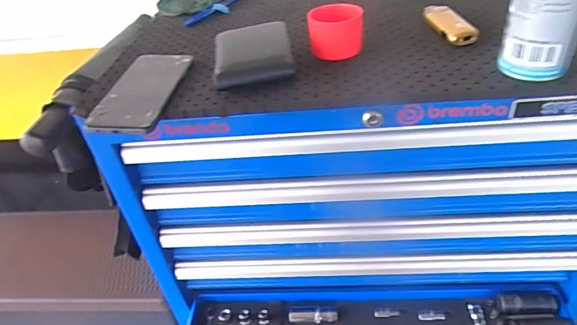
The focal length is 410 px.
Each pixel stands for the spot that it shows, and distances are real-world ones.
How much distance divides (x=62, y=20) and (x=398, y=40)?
1.00 m

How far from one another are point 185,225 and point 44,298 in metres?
0.99

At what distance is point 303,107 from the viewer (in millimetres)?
440

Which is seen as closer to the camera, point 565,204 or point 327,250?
point 565,204

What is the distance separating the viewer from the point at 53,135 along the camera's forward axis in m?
0.53

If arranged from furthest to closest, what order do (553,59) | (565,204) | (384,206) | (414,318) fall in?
(384,206), (414,318), (565,204), (553,59)

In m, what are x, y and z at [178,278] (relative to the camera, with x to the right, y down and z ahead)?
(-0.175, 0.185, 0.652)

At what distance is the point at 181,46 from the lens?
0.58 meters

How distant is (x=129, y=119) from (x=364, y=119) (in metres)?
0.25

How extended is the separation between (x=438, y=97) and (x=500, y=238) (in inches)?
14.10

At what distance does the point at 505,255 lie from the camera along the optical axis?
66.4cm

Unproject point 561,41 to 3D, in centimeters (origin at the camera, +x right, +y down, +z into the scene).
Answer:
(26.0, -11.5, 38.9)

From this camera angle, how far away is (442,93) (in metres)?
0.43

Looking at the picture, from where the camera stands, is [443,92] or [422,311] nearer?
[443,92]

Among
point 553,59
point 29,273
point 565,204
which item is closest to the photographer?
point 553,59

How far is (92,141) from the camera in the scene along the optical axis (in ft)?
1.55

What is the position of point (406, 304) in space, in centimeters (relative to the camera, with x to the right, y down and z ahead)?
(19.4, 23.4, 67.4)

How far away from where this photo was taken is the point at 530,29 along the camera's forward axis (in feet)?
1.29

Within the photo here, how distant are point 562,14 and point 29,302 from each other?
4.970ft

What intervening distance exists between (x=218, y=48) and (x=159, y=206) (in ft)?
0.77

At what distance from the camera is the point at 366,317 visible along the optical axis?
0.66 meters

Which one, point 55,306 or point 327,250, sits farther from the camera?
point 55,306

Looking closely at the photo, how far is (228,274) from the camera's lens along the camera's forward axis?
71.9 centimetres
